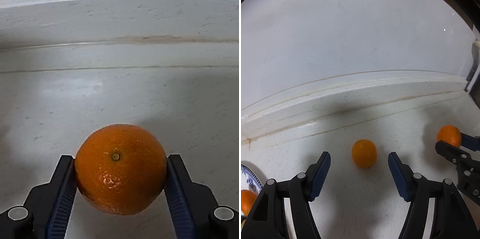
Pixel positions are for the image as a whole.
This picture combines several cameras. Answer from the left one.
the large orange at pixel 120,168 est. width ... 3.8cm
